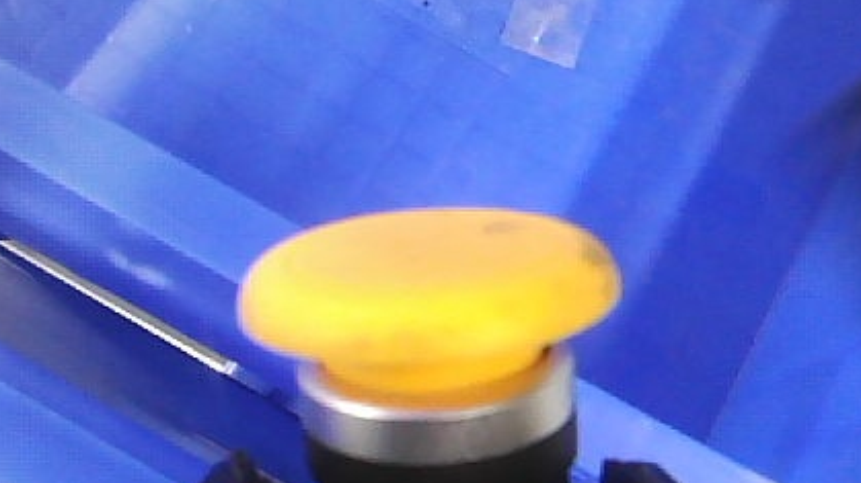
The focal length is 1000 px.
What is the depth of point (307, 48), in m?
0.375
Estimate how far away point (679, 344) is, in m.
0.355
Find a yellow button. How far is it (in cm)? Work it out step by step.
Location: (430, 307)
Edges: (239, 305), (613, 305)
Size in the image = 613 - 239 = 374 px
True size ≈ 3.4 cm
Depth = focal length · true size / size in the image = 1000 · 3.4 / 374 = 9.1 cm
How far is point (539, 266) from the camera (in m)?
0.089
